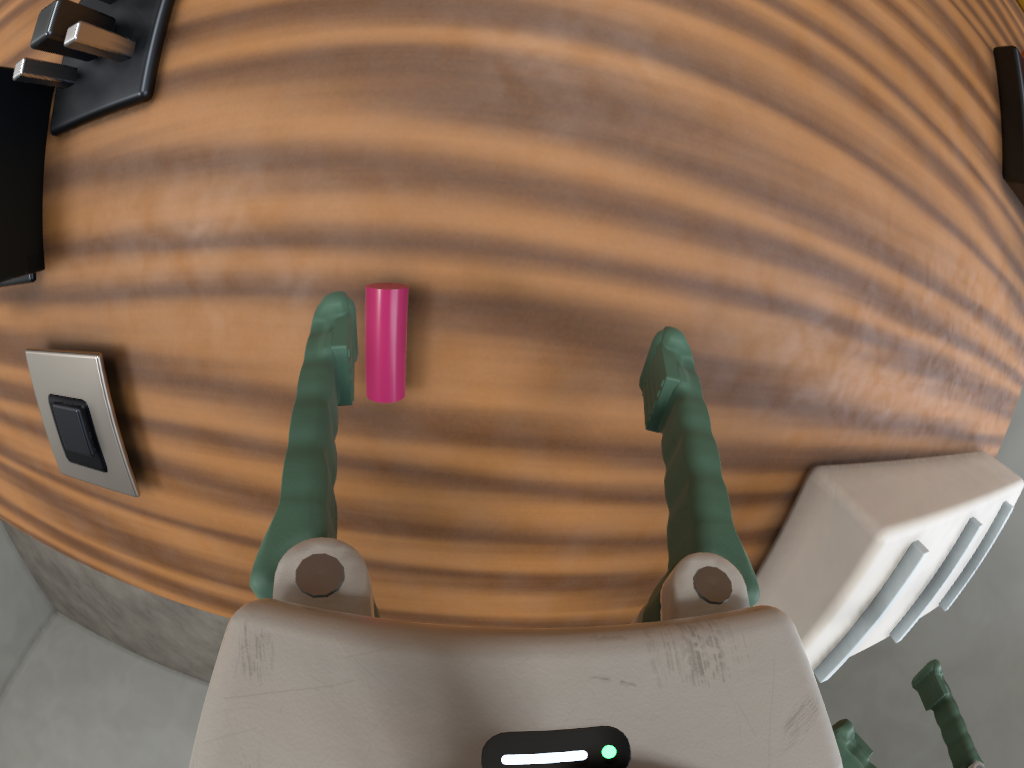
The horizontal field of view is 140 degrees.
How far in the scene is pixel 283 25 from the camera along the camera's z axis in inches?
6.79

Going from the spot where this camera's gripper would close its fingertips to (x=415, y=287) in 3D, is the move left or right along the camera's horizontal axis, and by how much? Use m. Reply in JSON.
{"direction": "left", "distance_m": 0.057}

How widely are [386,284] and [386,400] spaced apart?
0.071 metres

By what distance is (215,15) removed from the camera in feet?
0.516

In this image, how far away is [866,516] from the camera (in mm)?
252

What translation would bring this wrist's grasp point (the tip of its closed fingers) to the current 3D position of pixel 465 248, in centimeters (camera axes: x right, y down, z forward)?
(-2.5, -6.3, 6.8)

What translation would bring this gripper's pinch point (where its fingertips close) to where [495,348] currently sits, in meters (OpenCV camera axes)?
(-0.008, -0.004, 0.093)

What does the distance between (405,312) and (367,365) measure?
4.0 cm

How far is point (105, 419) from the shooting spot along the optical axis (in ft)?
0.770

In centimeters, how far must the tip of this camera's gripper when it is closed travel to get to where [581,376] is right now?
11.7

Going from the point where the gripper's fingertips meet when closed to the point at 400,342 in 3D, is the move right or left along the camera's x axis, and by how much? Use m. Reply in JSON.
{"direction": "left", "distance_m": 0.063}

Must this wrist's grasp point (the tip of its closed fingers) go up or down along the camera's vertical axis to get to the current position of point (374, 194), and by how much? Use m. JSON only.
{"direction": "up", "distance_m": 0.095}

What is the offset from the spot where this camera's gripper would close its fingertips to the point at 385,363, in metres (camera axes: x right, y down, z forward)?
(-0.072, 0.007, 0.065)

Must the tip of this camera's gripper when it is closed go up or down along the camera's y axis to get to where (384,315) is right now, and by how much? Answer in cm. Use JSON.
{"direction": "up", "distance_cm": 2.0}

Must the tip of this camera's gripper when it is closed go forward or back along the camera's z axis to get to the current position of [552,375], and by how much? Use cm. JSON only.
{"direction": "forward", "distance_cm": 10.4}

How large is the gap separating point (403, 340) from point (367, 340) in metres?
0.022

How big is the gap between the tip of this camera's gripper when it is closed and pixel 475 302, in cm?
8.9

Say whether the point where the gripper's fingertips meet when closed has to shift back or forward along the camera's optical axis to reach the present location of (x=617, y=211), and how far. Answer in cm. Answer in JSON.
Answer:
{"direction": "forward", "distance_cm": 6.6}

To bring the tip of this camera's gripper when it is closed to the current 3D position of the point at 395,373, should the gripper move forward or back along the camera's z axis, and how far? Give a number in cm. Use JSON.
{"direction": "forward", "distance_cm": 7.0}

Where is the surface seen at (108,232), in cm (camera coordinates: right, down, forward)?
(-31.8, -11.9, 20.5)
